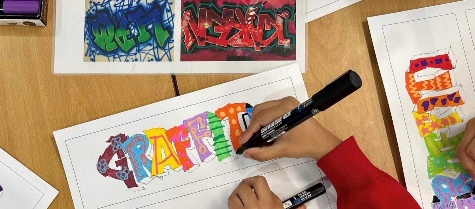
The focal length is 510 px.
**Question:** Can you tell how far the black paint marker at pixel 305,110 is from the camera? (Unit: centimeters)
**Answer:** 54.3 centimeters

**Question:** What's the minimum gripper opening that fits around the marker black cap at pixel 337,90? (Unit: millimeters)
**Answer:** 20 millimeters

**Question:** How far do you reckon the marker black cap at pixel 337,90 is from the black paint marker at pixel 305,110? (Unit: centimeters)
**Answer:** 5.3 centimeters

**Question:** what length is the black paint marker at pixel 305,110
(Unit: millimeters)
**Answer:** 152 millimeters

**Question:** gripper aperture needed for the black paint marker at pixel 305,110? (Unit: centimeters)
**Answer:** 1.7 centimeters

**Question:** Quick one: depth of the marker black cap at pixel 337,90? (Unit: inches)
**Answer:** 19.7 inches

